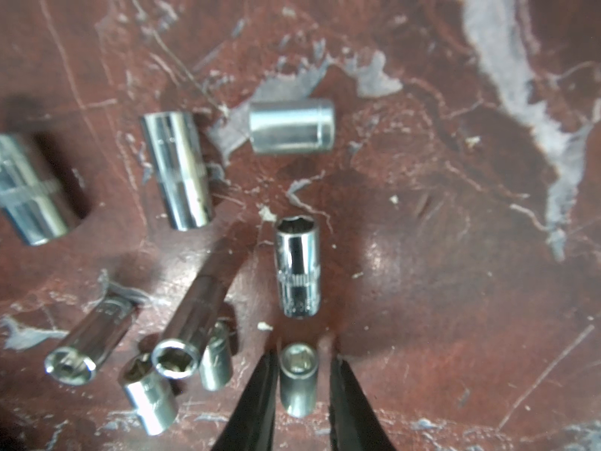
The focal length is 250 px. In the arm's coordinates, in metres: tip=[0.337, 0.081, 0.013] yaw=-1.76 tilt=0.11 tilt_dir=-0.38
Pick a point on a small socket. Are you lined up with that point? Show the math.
Small socket: pixel (298, 384)
Spot straight below the gripper: (302, 366)
Offset right in the picture ≈ -0.003 m
Offset up in the picture ≈ 0.003 m
Picture right, in the arm's axes = (cos(yaw), sin(yaw)) = (cos(-1.76), sin(-1.76)) = (-0.188, -0.982)
Picture up, in the arm's axes = (-sin(yaw), cos(yaw)) = (0.982, -0.188)
Move = offset right × picture right + offset up × picture up = -0.003 × (-0.188, -0.982) + 0.003 × (0.982, -0.188) = (0.004, 0.002) m
New position = tip + move = (0.337, 0.081) + (0.004, 0.002) = (0.341, 0.083) m
Distance to move = √(0.004² + 0.002²) = 0.004 m
Lined up (within 0.02 m)? 0.004 < 0.02, so yes
